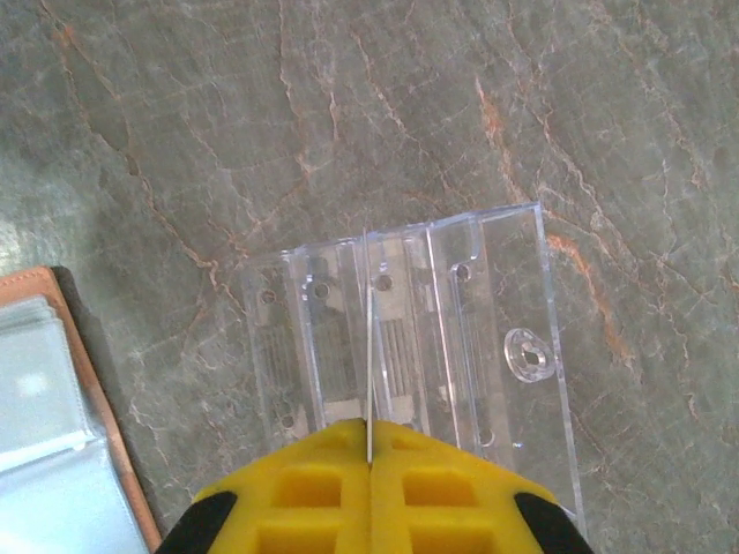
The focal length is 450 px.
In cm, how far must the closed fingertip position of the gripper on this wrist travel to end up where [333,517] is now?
3.5

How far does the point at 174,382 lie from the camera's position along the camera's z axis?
0.212 m

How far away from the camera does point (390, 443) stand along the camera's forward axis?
0.080 m

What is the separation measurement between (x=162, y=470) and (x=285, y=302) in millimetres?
97

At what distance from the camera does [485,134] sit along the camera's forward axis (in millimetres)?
240

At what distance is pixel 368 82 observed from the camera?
230 mm

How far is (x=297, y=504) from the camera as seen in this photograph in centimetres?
7.2

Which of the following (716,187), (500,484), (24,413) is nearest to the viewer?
(500,484)

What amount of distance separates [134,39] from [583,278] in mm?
259

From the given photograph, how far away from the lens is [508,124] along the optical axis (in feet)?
0.796

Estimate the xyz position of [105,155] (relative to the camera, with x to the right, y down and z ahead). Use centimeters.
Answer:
(-12.5, -5.5, 20.8)

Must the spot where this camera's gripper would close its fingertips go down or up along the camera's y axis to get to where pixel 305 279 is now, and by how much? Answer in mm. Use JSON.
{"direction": "up", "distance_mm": 32}

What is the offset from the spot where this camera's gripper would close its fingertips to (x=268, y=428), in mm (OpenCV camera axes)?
(-52, 41, 126)

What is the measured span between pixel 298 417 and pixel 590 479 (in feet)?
0.544

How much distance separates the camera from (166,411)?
211 mm

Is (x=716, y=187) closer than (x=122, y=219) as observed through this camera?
No

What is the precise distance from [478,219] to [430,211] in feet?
0.087

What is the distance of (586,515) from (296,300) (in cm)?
19.9

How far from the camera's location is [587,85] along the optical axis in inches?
9.89

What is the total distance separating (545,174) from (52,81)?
247 mm

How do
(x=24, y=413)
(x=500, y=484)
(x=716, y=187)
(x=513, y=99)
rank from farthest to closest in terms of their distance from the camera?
1. (x=716, y=187)
2. (x=513, y=99)
3. (x=24, y=413)
4. (x=500, y=484)

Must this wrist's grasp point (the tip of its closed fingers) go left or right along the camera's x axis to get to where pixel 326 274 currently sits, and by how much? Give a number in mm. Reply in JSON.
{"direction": "left", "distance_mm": 24}

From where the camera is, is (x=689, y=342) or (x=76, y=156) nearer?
(x=76, y=156)

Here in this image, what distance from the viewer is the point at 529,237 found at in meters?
0.242

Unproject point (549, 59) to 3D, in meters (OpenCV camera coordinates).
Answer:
(0.097, -0.118, 0.247)

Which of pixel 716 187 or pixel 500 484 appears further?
pixel 716 187

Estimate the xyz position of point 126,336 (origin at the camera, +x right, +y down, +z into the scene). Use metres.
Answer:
(-0.115, 0.029, 0.209)
